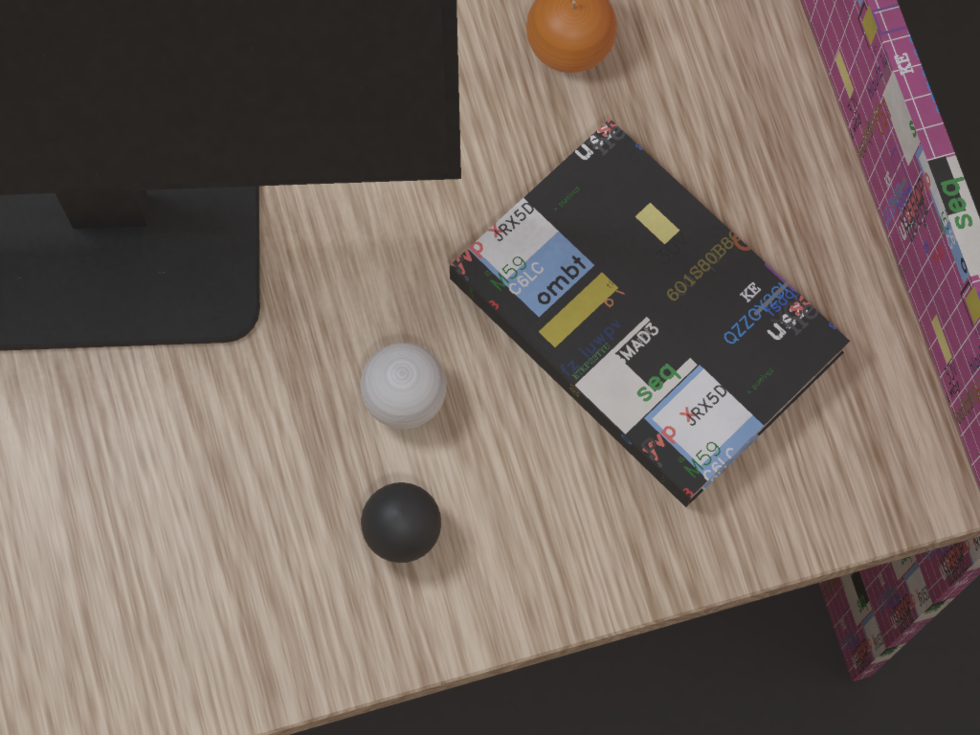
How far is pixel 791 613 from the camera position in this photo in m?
2.198

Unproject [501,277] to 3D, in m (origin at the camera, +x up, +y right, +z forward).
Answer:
(0.066, 0.009, 1.583)

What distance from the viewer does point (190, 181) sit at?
4.948ft

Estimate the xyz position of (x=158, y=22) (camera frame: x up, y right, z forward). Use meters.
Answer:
(0.202, -0.194, 1.274)

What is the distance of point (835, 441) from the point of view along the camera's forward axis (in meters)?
1.577

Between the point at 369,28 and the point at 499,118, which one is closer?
the point at 369,28

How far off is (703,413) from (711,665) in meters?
0.686

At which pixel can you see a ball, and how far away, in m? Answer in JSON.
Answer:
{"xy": [401, 523], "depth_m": 1.501}

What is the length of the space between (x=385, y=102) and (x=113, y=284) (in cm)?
31.4

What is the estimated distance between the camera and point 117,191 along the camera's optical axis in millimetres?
1548

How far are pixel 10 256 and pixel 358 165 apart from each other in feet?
0.965

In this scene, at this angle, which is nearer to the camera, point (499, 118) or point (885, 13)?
point (885, 13)

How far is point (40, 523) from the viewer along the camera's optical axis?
1.558m

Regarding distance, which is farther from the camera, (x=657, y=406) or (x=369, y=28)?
(x=657, y=406)

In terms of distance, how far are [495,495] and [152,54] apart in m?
0.431

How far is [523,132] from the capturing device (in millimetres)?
1648

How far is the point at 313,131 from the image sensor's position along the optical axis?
1.434 meters

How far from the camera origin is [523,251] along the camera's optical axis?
1.589m
